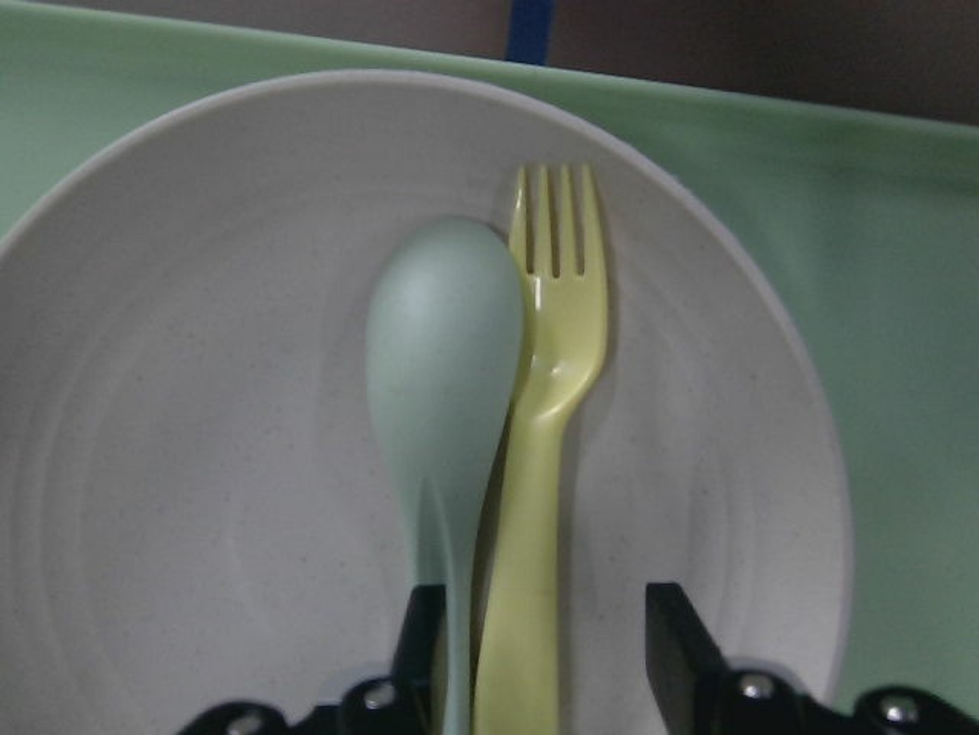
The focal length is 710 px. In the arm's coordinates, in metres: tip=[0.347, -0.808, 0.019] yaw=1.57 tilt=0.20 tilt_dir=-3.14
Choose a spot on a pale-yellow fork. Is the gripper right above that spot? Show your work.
Pale-yellow fork: at (536, 458)
Where the gripper would land: (543, 617)
Error right in the image: about -0.001 m
Error up in the image: about 0.038 m
Image right, in the arm's axes = (cos(yaw), sin(yaw)) = (cos(1.57), sin(1.57)) = (0.001, 1.000)
Image up, in the arm's axes = (-sin(yaw), cos(yaw)) = (-1.000, 0.001)
Move = error right * image right + error up * image up = -0.001 * (0.001, 1.000) + 0.038 * (-1.000, 0.001) = (-0.038, -0.001) m
Target = tip + move = (0.347, -0.808) + (-0.038, -0.001) = (0.309, -0.809) m
Length of the move = sqrt((-0.038)^2 + (-0.001)^2) = 0.038 m
Lined up (within 0.02 m)? 0.038 >= 0.02, so no
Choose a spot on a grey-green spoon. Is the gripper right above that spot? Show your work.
Grey-green spoon: at (445, 354)
Where the gripper would land: (543, 617)
Error right in the image: about -0.022 m
Error up in the image: about 0.062 m
Image right, in the arm's axes = (cos(yaw), sin(yaw)) = (cos(1.57), sin(1.57)) = (0.001, 1.000)
Image up, in the arm's axes = (-sin(yaw), cos(yaw)) = (-1.000, 0.001)
Move = error right * image right + error up * image up = -0.022 * (0.001, 1.000) + 0.062 * (-1.000, 0.001) = (-0.062, -0.022) m
Target = tip + move = (0.347, -0.808) + (-0.062, -0.022) = (0.285, -0.830) m
Length of the move = sqrt((-0.062)^2 + (-0.022)^2) = 0.066 m
Lined up (within 0.02 m)? 0.066 >= 0.02, so no
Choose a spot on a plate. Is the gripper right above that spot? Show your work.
Plate: at (201, 458)
Where the gripper would land: (543, 617)
Error right in the image: about -0.083 m
Error up in the image: about 0.039 m
Image right, in the arm's axes = (cos(yaw), sin(yaw)) = (cos(1.57), sin(1.57)) = (0.001, 1.000)
Image up, in the arm's axes = (-sin(yaw), cos(yaw)) = (-1.000, 0.001)
Move = error right * image right + error up * image up = -0.083 * (0.001, 1.000) + 0.039 * (-1.000, 0.001) = (-0.039, -0.083) m
Target = tip + move = (0.347, -0.808) + (-0.039, -0.083) = (0.308, -0.891) m
Length of the move = sqrt((-0.039)^2 + (-0.083)^2) = 0.092 m
Lined up (within 0.02 m)? 0.092 >= 0.02, so no
